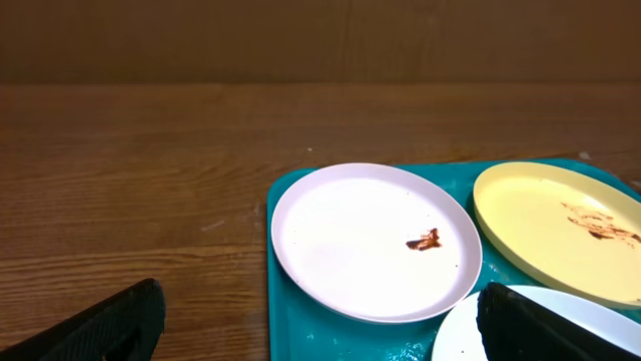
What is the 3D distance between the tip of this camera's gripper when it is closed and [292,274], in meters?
0.175

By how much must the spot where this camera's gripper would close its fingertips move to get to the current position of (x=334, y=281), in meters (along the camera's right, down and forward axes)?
(0.011, 0.049, 0.175)

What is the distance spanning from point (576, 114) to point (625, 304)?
412mm

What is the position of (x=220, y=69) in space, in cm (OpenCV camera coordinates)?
(-17.7, -19.7, 56.9)

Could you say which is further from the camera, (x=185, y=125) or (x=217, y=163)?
(x=185, y=125)

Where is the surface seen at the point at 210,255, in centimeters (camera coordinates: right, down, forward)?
(-9.8, 6.5, 28.9)

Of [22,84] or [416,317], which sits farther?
[22,84]

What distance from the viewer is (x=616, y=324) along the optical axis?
23.7cm

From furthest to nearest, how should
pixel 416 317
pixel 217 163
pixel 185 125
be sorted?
pixel 185 125, pixel 217 163, pixel 416 317

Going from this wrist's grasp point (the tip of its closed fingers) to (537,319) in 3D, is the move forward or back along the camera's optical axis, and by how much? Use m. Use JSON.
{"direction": "back", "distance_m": 0.024}

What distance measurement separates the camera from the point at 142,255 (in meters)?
0.285

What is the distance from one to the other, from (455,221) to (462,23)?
0.425m

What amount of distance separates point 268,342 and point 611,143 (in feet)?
1.838

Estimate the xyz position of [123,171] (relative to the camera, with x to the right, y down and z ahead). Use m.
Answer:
(-0.227, -0.011, 0.371)

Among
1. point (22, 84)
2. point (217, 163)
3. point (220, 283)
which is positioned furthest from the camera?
point (22, 84)

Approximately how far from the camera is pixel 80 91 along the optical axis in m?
0.521

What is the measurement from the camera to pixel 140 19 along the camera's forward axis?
1.663ft

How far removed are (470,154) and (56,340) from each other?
1.506ft

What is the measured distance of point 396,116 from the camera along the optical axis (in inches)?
20.09

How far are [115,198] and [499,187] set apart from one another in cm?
42.0

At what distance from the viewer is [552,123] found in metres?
0.524

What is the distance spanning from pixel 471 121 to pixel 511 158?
0.101 meters

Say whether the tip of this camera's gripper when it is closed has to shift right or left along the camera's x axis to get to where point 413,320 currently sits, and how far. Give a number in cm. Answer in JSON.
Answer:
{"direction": "right", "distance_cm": 6.6}

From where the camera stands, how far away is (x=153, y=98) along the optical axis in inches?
20.23

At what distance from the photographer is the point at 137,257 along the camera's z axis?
0.927ft

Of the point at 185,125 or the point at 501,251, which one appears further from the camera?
the point at 185,125

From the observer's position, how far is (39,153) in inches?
15.31
